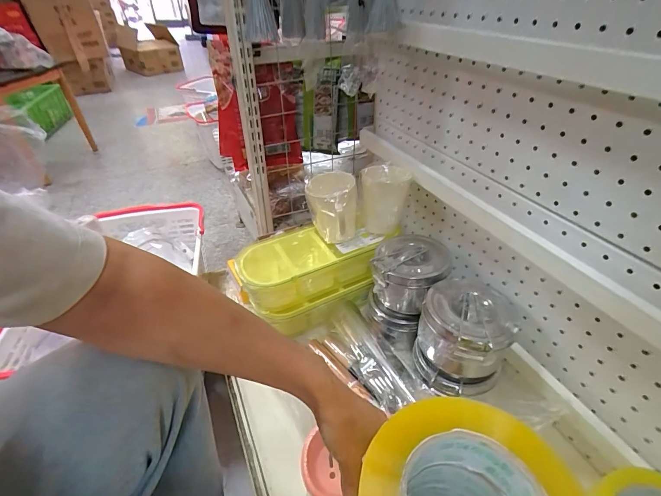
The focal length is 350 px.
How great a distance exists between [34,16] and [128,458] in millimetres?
2583

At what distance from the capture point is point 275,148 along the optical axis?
796 millimetres

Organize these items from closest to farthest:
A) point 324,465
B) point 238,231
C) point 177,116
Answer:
point 324,465, point 238,231, point 177,116

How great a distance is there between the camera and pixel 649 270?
0.34 m

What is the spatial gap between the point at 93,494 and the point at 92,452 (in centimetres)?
3.5

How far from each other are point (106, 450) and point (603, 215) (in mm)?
505

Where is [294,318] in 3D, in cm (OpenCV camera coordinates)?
(-6.2, 12.0, 59.9)

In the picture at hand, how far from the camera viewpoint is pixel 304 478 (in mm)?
437

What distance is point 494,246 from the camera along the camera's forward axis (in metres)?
0.52

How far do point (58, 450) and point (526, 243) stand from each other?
0.50 metres

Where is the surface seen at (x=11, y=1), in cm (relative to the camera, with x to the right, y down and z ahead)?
(-170.2, -131.4, 185.4)

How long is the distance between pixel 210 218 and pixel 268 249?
2.316 ft

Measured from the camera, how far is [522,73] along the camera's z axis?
392 millimetres

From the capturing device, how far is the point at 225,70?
69.5cm

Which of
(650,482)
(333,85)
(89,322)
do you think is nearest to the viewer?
(89,322)

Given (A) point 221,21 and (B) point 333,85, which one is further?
(B) point 333,85

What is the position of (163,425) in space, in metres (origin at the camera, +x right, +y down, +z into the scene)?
(-0.143, 0.152, 0.298)

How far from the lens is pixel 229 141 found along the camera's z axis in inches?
31.46

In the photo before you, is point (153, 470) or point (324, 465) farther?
point (324, 465)

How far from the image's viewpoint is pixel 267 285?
54.8cm

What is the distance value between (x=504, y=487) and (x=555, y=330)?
11.69 inches

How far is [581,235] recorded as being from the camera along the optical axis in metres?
0.39
